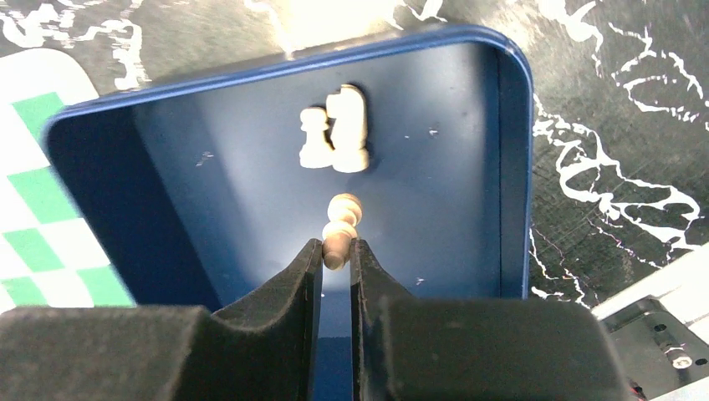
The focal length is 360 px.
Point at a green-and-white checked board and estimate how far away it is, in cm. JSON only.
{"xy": [58, 273], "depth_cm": 25.7}
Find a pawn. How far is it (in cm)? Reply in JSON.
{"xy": [345, 206], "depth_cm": 16.8}
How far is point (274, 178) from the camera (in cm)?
19.7
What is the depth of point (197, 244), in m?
0.227
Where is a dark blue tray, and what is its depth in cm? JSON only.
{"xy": [202, 225], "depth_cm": 22.0}
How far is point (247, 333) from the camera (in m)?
0.043
